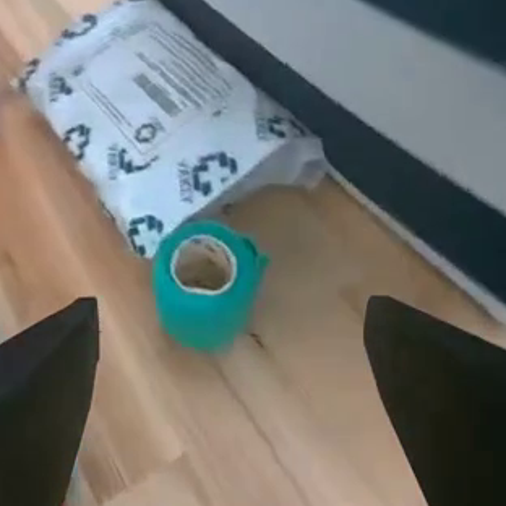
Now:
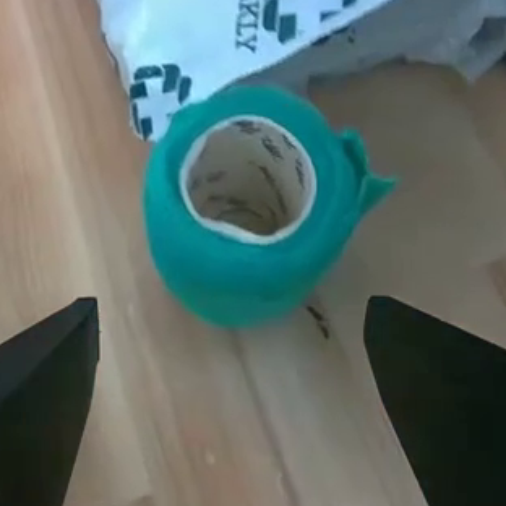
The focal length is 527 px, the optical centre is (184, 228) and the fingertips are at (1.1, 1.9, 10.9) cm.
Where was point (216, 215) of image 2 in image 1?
[192, 284]
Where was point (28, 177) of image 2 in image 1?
[68, 290]
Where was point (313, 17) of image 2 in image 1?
[218, 181]
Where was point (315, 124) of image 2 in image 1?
[228, 234]
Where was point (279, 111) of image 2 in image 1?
[210, 230]
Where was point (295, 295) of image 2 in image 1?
[239, 323]
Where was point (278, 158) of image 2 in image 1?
[214, 253]
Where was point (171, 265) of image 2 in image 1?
[172, 316]
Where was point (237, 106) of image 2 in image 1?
[190, 231]
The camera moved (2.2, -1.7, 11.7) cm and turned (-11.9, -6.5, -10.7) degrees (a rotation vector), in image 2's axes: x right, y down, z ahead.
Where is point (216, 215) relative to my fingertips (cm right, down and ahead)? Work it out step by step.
Same point in image 1: (192, 284)
Lens distortion: small, but the parallax is too slight for a reliable depth
Depth ≈ 13.2 cm
Right of the camera = (x - centre x) · depth / focal length = (216 - 184) · 13.2 / 527 = 0.8 cm
Down from the camera = (y - centre y) · depth / focal length = (215 - 228) · 13.2 / 527 = -0.3 cm
Offset = (right, down, depth) - fingertips = (0.8, -0.3, 13.2) - (1.1, 1.9, 10.9) = (-0.3, -2.2, 2.3) cm
Between the fingers? no
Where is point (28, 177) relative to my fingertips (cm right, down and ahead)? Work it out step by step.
Same point in image 1: (68, 290)
Lens distortion: small
With the camera's turn undone = (68, 290) rotated by (11.9, 6.5, 10.7) degrees = (130, 164)
Disparity in x = 130 - 28 = 102 px
Pixels from centre = 130 - 184 = -54 px
Depth = (focal length · move right - pixels from centre · move ahead) / disparity = (527 · 2.2 - (-54) · 11.7) / 102 = (1159.4 - (-631.8)) / 102 = 1791.2 / 102 = 17.6 cm
Right of the camera = (x - centre x) · depth / focal length = (28 - 184) · 17.6 / 527 = -5.2 cm
Down from the camera = (y - centre y) · depth / focal length = (177 - 228) · 17.6 / 527 = -1.7 cm
Offset = (right, down, depth) - fingertips = (-5.2, -1.7, 17.6) - (1.1, 1.9, 10.9) = (-6.3, -3.6, 6.7) cm
Between the fingers? no
